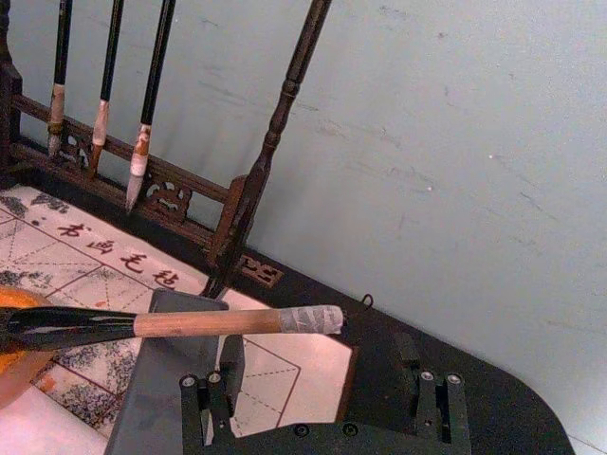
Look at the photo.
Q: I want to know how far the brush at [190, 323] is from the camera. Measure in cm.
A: About 20.3 cm from the camera.
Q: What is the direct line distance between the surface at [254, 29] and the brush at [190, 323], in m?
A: Around 0.304 m, point to point.
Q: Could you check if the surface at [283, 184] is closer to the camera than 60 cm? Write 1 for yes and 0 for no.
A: 1
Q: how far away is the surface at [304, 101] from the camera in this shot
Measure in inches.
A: Roughly 15.2 in.
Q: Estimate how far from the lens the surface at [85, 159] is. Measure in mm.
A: Approximately 340 mm.
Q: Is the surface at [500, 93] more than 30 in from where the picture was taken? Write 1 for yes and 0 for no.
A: 0
